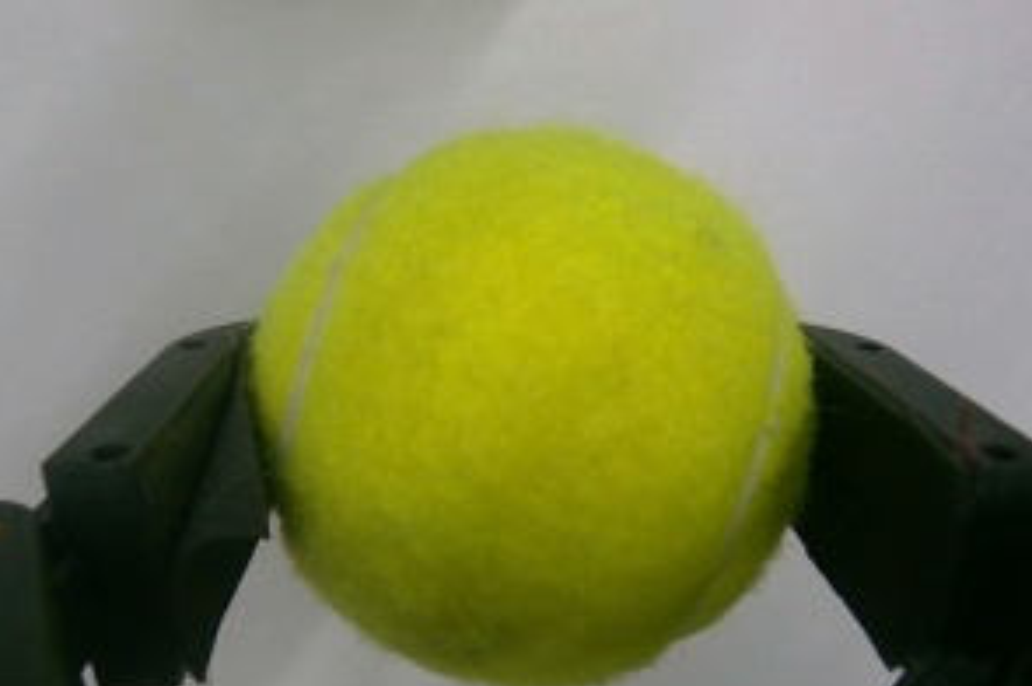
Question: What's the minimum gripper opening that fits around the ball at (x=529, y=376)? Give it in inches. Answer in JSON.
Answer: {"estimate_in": 2.4}

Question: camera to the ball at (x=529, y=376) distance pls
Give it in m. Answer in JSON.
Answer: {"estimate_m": 0.069}

